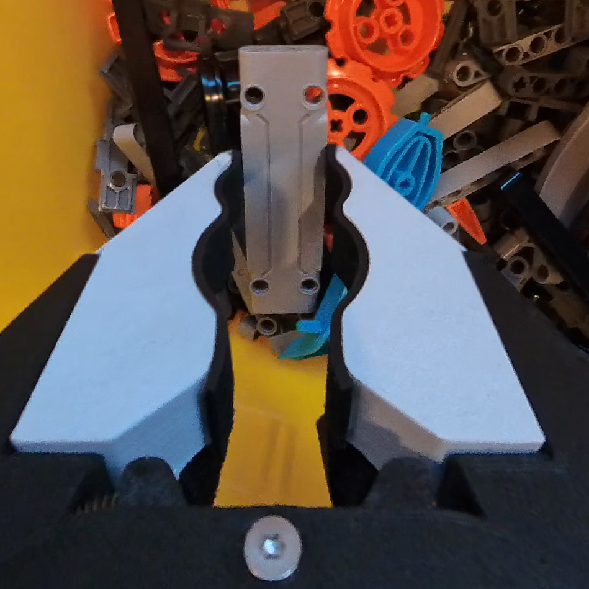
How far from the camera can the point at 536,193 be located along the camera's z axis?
148 millimetres

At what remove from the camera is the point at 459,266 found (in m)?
0.092

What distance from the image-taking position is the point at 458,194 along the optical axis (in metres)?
0.163

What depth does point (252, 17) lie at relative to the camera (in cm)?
14.2

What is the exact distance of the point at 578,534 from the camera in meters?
0.061

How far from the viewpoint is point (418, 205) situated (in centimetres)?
15.4

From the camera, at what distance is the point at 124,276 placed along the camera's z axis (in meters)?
0.090

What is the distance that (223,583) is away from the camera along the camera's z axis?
0.177 feet

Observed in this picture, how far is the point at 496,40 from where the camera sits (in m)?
0.139
